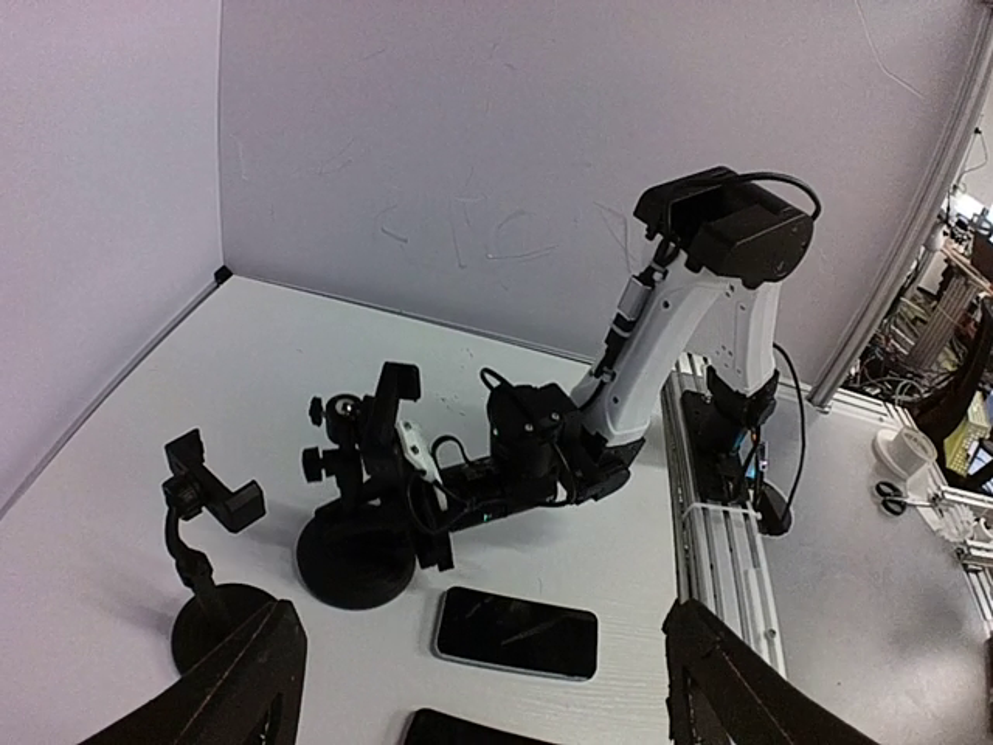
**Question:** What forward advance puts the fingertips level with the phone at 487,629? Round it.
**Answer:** That'd be 9 inches.

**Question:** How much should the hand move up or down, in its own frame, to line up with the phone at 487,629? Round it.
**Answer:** Move the gripper 12 inches down.

